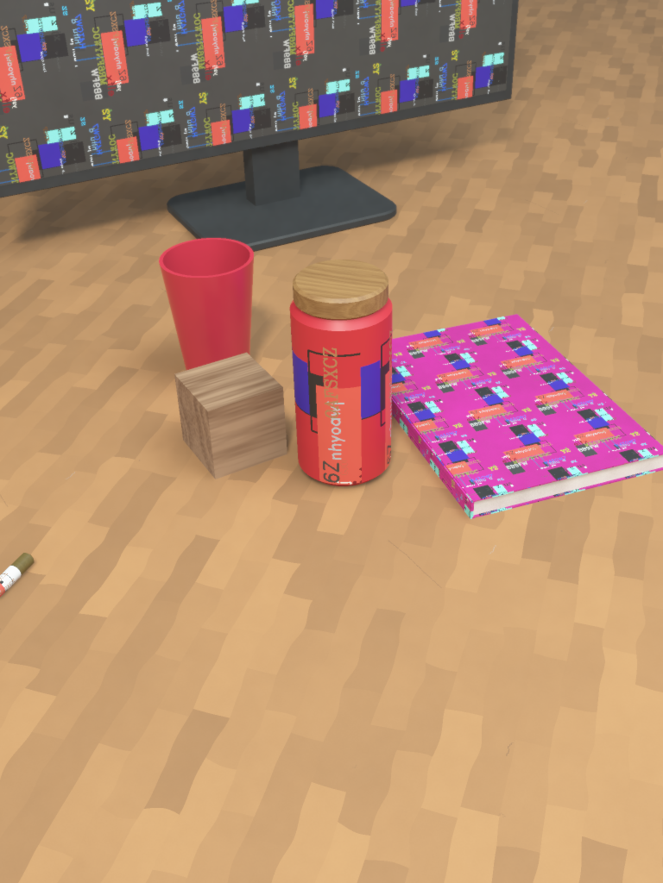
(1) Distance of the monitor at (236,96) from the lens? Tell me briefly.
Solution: Around 103.4 cm.
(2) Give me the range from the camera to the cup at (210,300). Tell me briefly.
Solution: Somewhere near 77.1 cm.
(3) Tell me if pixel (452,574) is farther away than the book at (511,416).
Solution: no
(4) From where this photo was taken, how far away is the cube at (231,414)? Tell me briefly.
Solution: About 70.3 cm.
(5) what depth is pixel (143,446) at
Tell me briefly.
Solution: Roughly 76.0 cm.
